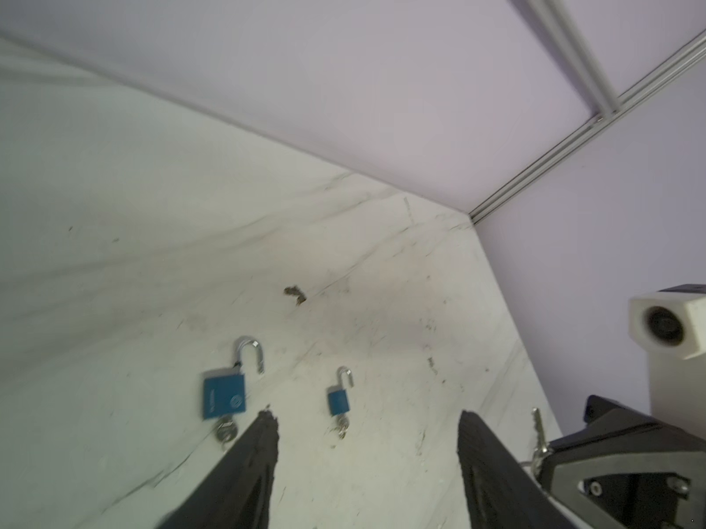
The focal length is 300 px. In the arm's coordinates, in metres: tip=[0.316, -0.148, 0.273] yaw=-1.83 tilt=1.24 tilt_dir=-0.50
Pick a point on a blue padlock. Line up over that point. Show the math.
Blue padlock: pixel (337, 395)
Spot straight below the gripper: (195, 492)
Error right in the image ~ 0.125 m
Error up in the image ~ 0.093 m
Image right, in the arm's axes = (cos(yaw), sin(yaw)) = (cos(-1.83), sin(-1.83)) = (-0.256, -0.967)
Image up, in the arm's axes = (-sin(yaw), cos(yaw)) = (0.967, -0.256)
Move = error right * image right + error up * image up = 0.125 * (-0.256, -0.967) + 0.093 * (0.967, -0.256) = (0.058, -0.145) m
New position = tip + move = (0.316, -0.148) + (0.058, -0.145) = (0.374, -0.293) m
Distance to move = sqrt(0.058**2 + (-0.145)**2) = 0.156 m
Lined up to begin with (within 0.02 m)? 0.156 >= 0.02, so no
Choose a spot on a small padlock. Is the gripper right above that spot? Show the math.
Small padlock: pixel (225, 384)
Spot straight below the gripper: (195, 492)
Error right in the image ~ -0.003 m
Error up in the image ~ 0.080 m
Image right, in the arm's axes = (cos(yaw), sin(yaw)) = (cos(-1.83), sin(-1.83)) = (-0.256, -0.967)
Image up, in the arm's axes = (-sin(yaw), cos(yaw)) = (0.967, -0.256)
Move = error right * image right + error up * image up = -0.003 * (-0.256, -0.967) + 0.080 * (0.967, -0.256) = (0.078, -0.018) m
New position = tip + move = (0.316, -0.148) + (0.078, -0.018) = (0.394, -0.166) m
Distance to move = sqrt(0.078**2 + (-0.018)**2) = 0.080 m
Lined up (within 0.02 m)? 0.080 >= 0.02, so no
